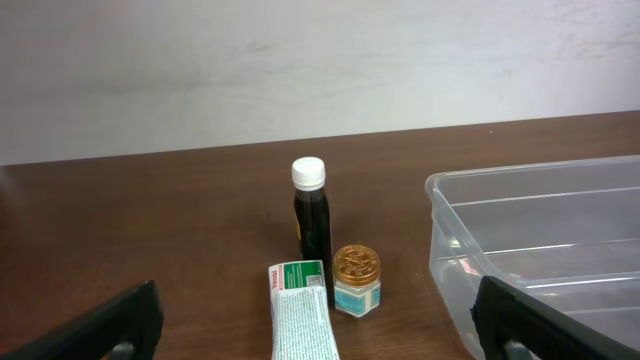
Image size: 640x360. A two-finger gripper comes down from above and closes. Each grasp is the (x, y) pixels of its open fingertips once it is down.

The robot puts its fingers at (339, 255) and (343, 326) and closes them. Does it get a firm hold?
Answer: No

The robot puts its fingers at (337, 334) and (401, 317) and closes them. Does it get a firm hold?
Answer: No

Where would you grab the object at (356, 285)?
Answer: [[321, 285], [392, 287]]

